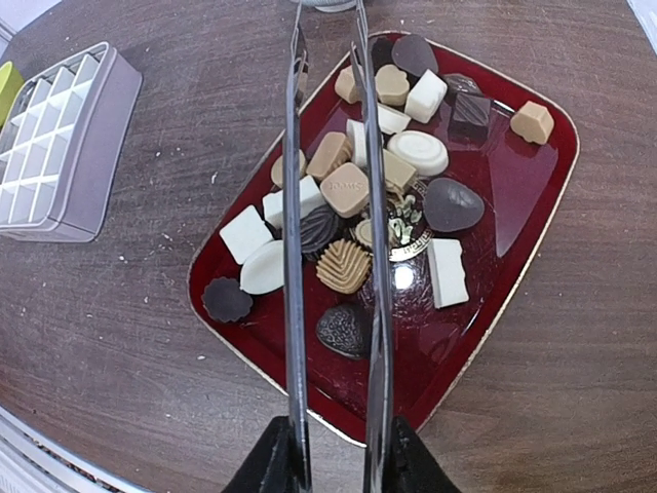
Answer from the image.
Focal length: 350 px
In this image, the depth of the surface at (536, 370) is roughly 0.173 meters.
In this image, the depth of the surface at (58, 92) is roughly 0.259 meters.
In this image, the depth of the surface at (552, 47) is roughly 0.213 meters.
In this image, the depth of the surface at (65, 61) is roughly 0.254 meters.
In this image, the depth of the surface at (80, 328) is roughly 0.240 meters.
